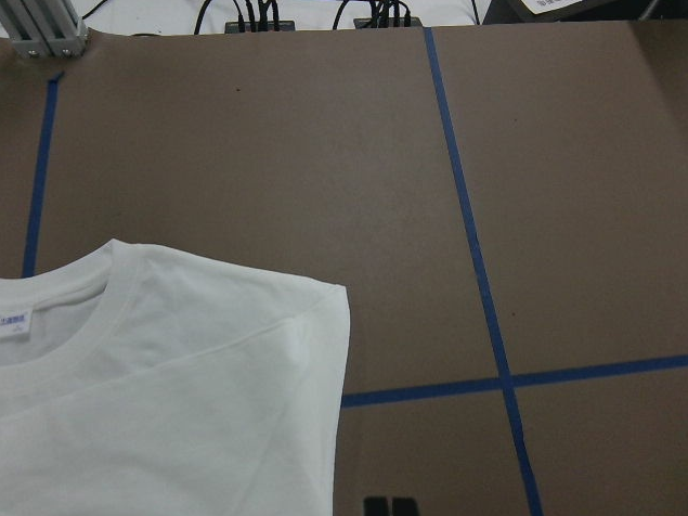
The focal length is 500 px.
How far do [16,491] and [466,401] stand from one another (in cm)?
34.5

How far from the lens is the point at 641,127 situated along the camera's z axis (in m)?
0.539

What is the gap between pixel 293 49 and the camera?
551 mm

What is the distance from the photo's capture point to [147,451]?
14.91 inches

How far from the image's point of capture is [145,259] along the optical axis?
0.441m

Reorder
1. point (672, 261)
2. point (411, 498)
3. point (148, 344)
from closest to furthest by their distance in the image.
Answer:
1. point (411, 498)
2. point (148, 344)
3. point (672, 261)

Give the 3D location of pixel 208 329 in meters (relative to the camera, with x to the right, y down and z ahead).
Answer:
(-0.113, 0.059, 0.420)

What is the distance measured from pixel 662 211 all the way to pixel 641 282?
3.38 inches

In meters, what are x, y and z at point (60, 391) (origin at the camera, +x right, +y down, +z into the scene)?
(-0.222, 0.105, 0.392)

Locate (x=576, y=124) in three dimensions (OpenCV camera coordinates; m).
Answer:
(0.250, -0.144, 0.535)

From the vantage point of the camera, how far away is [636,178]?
0.512 metres

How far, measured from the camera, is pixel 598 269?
1.536 ft

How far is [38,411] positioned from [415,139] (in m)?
0.412

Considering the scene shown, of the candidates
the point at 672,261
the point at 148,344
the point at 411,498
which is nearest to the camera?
the point at 411,498

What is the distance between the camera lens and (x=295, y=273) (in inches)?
17.61

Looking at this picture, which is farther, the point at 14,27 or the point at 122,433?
the point at 14,27

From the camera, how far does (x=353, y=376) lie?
415 mm

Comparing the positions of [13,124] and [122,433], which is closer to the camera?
[122,433]

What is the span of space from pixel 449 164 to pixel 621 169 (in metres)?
0.181

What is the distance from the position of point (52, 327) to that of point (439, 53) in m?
0.475

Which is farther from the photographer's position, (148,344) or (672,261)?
(672,261)

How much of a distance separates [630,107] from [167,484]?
1.915ft

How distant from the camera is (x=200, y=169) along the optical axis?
48.3 centimetres
